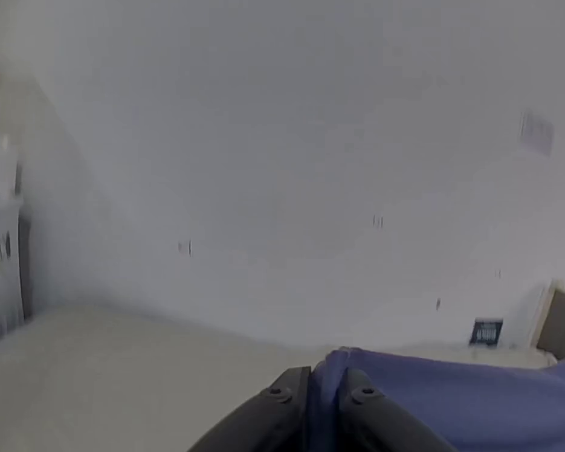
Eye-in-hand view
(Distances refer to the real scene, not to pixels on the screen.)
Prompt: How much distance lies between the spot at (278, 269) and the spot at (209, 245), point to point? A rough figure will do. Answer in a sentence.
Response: The spot at (278, 269) and the spot at (209, 245) are 25 centimetres apart.

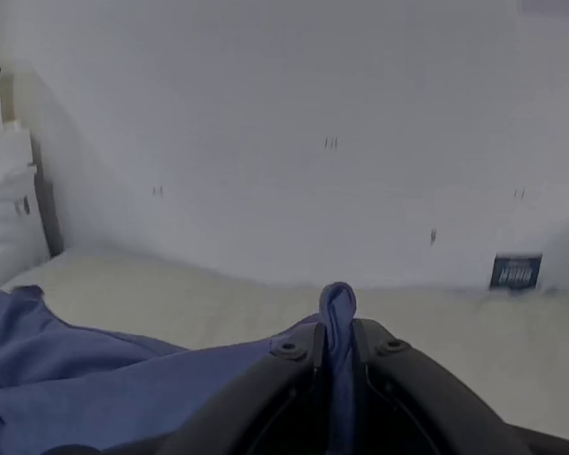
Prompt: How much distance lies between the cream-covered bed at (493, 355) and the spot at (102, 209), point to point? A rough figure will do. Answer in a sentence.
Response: The cream-covered bed at (493, 355) and the spot at (102, 209) are 149 centimetres apart.

